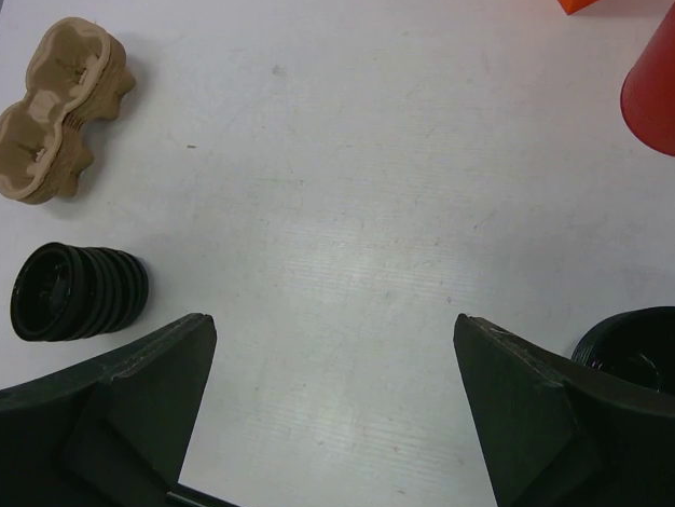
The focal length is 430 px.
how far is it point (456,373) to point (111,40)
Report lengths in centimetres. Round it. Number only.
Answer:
49
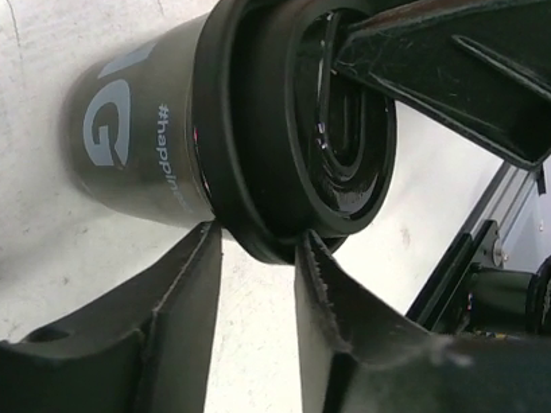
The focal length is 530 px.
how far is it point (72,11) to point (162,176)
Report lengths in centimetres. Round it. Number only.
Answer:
9
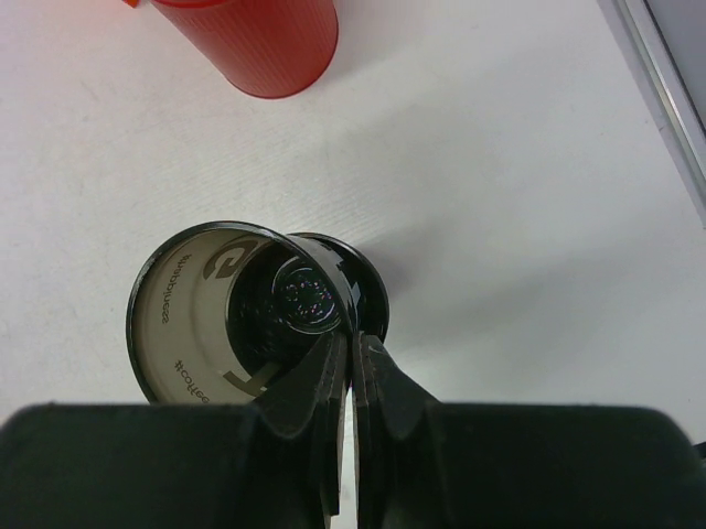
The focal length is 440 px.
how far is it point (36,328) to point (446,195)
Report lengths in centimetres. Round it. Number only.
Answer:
37
